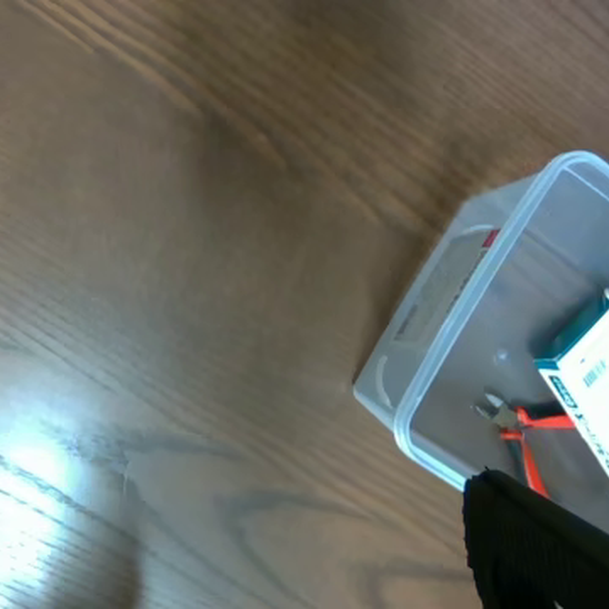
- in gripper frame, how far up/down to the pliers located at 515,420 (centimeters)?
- down by 17.3 centimeters
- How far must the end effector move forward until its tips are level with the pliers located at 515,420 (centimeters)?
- about 24.3 centimeters
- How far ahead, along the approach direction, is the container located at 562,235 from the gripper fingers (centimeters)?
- about 29.8 centimeters
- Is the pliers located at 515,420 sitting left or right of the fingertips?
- right
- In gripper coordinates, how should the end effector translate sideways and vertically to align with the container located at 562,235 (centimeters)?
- right by 23.5 centimeters and down by 5.4 centimeters
